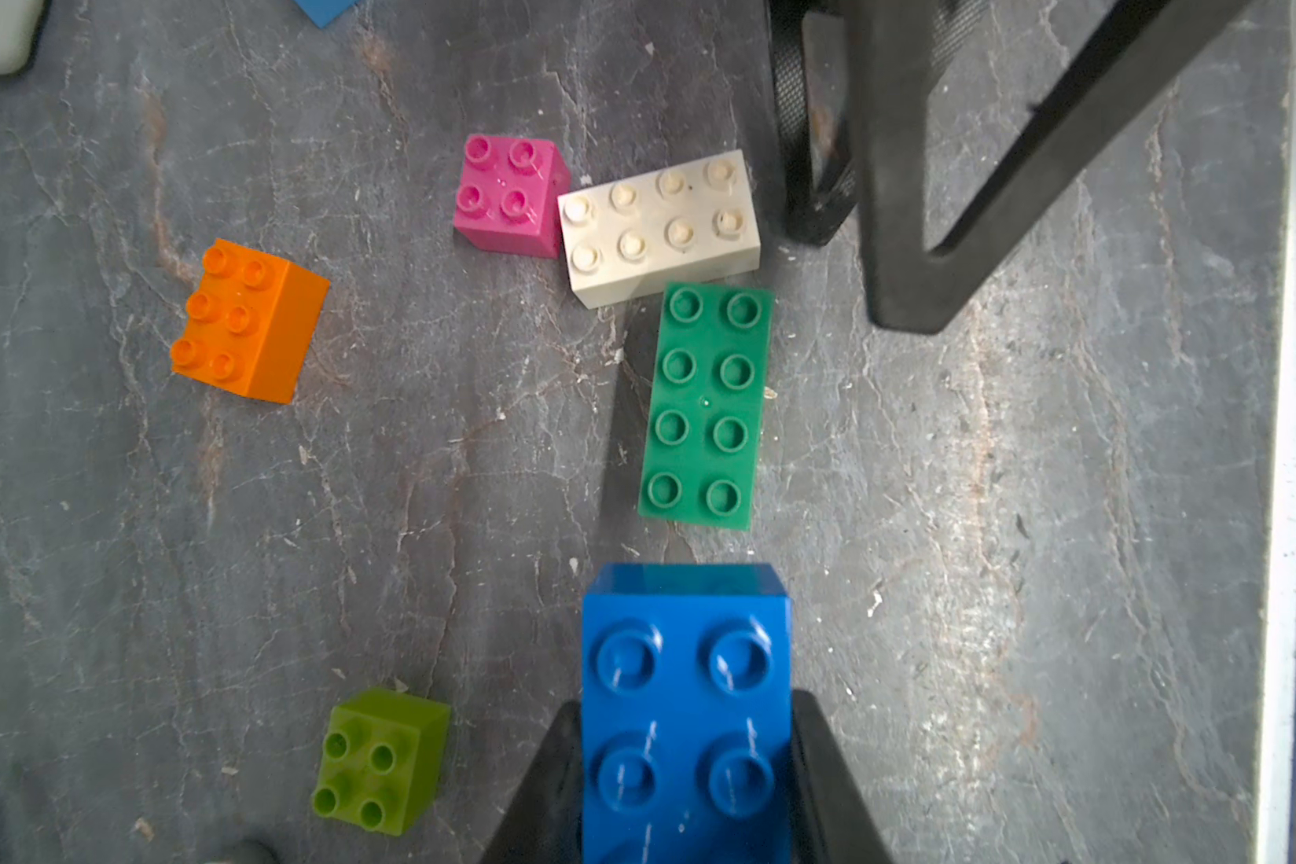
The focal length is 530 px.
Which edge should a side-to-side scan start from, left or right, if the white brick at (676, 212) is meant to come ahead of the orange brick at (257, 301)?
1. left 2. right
2
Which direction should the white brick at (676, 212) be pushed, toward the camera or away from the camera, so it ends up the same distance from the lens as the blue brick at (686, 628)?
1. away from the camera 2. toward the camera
2
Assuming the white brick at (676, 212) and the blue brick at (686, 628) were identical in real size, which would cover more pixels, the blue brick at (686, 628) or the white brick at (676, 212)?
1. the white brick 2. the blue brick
2
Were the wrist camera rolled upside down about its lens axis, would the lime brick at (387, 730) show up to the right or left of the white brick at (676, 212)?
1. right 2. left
1
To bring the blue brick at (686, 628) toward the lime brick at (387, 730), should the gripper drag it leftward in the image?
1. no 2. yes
2
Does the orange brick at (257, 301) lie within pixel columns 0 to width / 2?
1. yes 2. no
1
